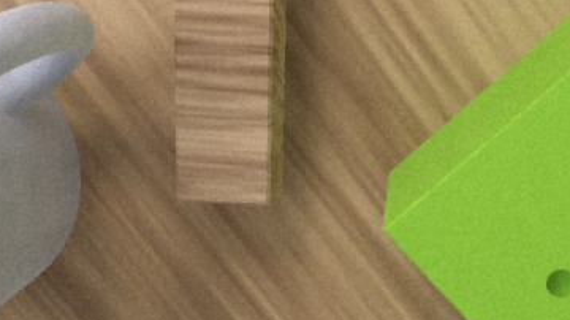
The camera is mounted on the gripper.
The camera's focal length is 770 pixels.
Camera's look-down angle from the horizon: 74°
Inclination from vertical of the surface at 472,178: 90°
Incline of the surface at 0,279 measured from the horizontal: 90°
